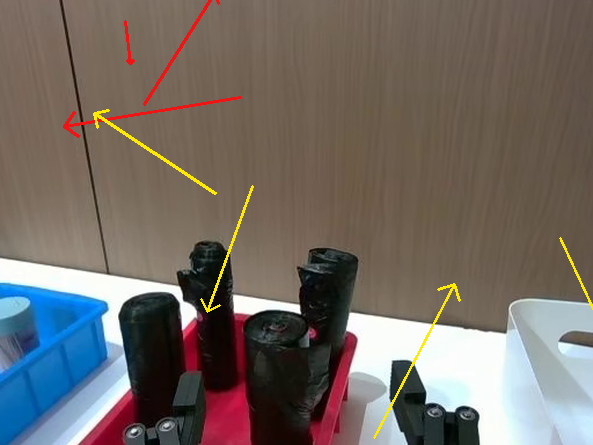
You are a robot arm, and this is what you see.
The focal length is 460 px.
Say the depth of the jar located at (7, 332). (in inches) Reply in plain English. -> The jar located at (7, 332) is at a depth of 18.5 in.
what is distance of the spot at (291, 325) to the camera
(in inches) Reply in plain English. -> In this image, the depth of the spot at (291, 325) is roughly 12.2 in.
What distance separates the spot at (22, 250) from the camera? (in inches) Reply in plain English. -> From the lens, the spot at (22, 250) is about 31.4 in away.
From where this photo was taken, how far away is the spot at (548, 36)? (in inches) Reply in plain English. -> The camera depth at the spot at (548, 36) is 18.6 in.
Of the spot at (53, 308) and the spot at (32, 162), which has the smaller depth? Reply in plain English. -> Comparing how far the spot at (53, 308) and the spot at (32, 162) are from the camera, the nearer is the spot at (53, 308).
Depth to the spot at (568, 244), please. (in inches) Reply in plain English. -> Measured from the camera, the spot at (568, 244) is 21.0 in away.
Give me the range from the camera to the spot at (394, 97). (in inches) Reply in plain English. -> By my estimate, the spot at (394, 97) is 21.2 in from the camera.
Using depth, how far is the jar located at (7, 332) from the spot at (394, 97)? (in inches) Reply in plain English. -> The jar located at (7, 332) and the spot at (394, 97) are 19.7 in apart.
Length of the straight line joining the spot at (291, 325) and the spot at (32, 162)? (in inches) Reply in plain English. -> The spot at (291, 325) and the spot at (32, 162) sit about 24.3 in from each other.
